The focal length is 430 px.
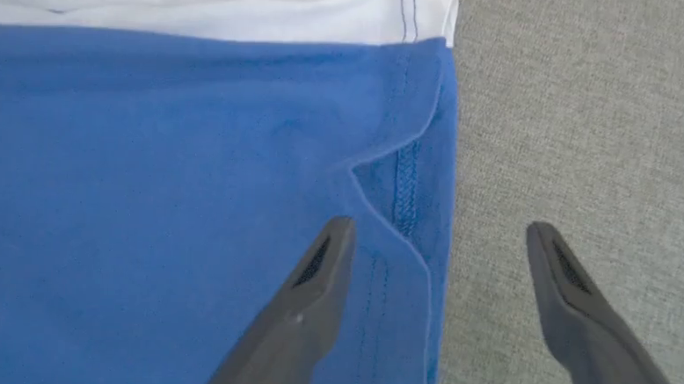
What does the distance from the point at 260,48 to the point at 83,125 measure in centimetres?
6.1

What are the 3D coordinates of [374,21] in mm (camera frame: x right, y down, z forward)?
(11, -58, 147)

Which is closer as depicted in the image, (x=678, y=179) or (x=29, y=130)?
(x=678, y=179)

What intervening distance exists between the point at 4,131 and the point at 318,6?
0.355 ft

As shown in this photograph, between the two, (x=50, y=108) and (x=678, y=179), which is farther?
(x=50, y=108)

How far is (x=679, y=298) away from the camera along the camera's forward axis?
0.409 feet

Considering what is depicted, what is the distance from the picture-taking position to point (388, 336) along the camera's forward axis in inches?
5.09

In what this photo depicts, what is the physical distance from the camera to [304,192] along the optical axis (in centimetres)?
14.4

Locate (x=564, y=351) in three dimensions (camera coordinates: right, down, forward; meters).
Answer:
(0.043, 0.031, 0.078)

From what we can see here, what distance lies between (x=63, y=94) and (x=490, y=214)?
0.476 ft

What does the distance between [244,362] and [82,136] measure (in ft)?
0.379

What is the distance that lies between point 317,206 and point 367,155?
0.075 ft

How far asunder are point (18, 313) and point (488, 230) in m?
0.145

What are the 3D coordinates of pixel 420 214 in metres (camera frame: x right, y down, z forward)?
(0.025, 0.007, 0.135)

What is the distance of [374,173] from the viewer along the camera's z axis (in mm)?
139

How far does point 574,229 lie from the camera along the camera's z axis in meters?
0.135

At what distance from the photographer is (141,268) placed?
0.146 metres

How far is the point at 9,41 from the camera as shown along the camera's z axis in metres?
0.156

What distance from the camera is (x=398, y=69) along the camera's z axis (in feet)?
0.473

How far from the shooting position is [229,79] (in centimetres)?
15.2
